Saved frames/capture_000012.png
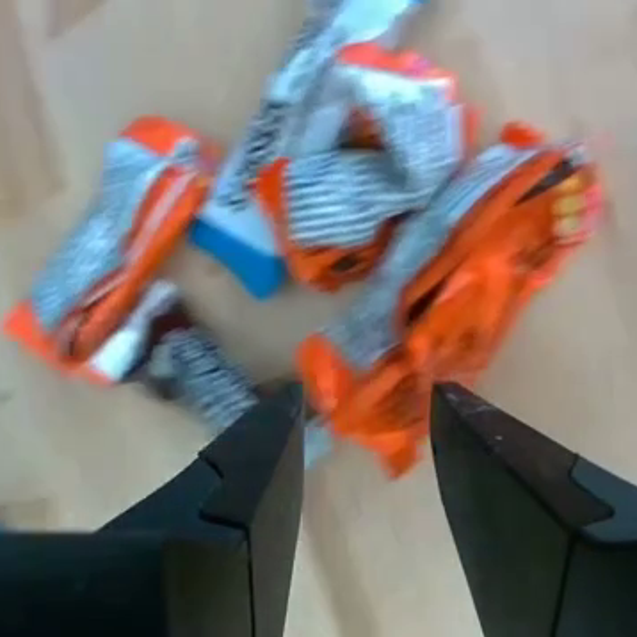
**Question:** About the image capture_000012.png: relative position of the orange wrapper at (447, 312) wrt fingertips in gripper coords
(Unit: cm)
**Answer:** 1 centimetre to the right / 1 centimetre up / 2 centimetres forward.

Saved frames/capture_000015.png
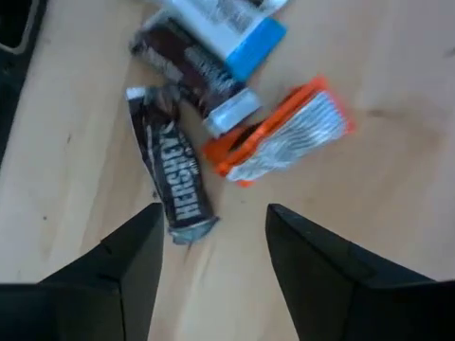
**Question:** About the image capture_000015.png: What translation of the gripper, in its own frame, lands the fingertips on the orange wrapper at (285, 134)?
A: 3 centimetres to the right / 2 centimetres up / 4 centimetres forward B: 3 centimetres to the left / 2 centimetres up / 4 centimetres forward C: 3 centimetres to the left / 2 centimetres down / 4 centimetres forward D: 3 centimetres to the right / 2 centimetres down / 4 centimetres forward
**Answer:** A

